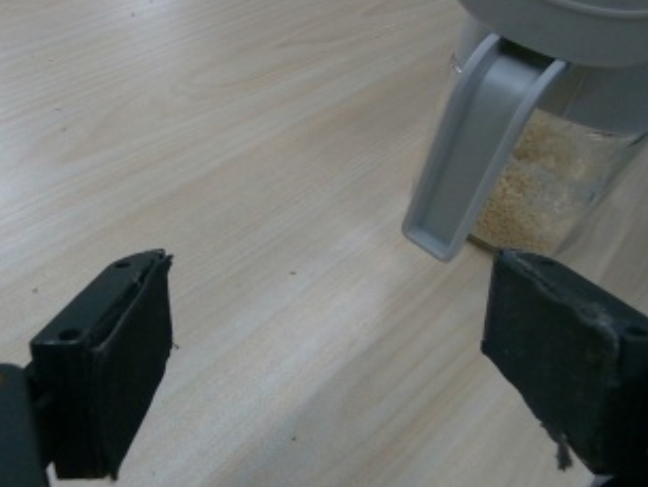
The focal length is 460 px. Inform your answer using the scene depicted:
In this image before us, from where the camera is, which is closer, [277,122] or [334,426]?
[334,426]

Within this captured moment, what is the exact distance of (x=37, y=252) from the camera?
185 mm

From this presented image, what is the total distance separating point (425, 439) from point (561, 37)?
0.410ft

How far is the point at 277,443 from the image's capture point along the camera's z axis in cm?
14.7

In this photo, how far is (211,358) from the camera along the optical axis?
0.536ft

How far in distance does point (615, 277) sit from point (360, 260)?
0.110 metres

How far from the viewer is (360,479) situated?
0.143 m

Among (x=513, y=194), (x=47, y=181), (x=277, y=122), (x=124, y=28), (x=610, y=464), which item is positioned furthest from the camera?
(x=124, y=28)

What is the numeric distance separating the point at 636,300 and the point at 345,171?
0.452ft

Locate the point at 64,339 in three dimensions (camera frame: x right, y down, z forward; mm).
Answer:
(-37, 14, 63)

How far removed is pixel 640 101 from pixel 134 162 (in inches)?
8.09

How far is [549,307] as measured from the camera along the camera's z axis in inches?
3.33

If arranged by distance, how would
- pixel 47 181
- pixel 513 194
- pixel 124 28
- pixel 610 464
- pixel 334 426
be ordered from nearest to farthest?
pixel 610 464
pixel 334 426
pixel 513 194
pixel 47 181
pixel 124 28

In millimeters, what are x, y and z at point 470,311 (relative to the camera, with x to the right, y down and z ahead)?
(58, 27, 188)

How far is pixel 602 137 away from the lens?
0.499 feet

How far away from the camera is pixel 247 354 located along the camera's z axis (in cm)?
16.6

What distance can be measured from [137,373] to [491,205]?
154mm

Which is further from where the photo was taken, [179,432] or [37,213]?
[37,213]

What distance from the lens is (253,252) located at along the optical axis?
197 mm

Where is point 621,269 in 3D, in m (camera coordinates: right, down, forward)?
(0.129, 0.011, 0.209)

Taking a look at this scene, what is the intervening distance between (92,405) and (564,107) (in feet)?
0.492

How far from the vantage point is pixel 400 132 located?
261 millimetres

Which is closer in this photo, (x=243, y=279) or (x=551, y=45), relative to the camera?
(x=551, y=45)
